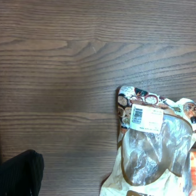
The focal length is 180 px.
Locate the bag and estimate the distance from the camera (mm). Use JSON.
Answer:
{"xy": [159, 147], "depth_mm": 265}

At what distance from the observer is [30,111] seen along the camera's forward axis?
1.047ft

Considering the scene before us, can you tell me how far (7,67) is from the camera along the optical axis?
12.52 inches

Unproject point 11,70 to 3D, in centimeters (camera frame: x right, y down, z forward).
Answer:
(-14.2, -4.5, 31.8)

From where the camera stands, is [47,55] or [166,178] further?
[47,55]

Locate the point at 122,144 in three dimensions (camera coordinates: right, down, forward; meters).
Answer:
(0.041, 0.078, 0.293)

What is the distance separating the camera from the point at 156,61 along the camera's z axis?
0.304 metres

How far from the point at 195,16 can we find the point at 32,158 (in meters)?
0.341

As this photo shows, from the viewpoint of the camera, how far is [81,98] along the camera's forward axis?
314 mm

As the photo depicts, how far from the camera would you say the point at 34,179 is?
0.322 ft

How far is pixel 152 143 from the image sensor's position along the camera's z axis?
0.880 ft

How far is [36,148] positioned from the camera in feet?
1.055

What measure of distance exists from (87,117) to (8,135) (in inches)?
5.36

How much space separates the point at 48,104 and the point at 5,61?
100 millimetres

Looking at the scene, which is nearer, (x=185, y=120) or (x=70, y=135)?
(x=185, y=120)

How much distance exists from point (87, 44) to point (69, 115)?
4.91 inches

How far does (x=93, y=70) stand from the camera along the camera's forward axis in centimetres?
31.1

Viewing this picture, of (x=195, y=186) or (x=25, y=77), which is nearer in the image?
(x=195, y=186)
